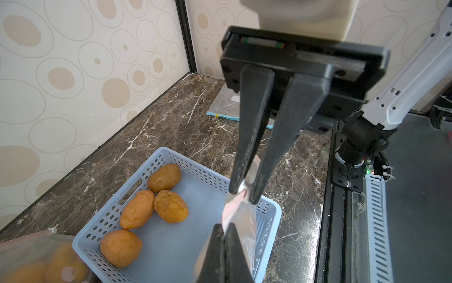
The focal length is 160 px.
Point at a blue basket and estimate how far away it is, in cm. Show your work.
Location: (173, 242)
Opposite edges: (108, 201), (201, 248)
Size in the image = sqrt((201 - 108)^2 + (248 - 201)^2) = 104 px
Real size: about 22.7 cm
Distance = focal length * real size / size in the image = 160 * 22.7 / 104 = 34.9 cm
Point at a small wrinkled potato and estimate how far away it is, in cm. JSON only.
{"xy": [165, 178], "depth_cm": 40.7}
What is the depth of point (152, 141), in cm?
56.5
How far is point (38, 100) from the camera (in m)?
0.426
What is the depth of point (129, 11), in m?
0.556
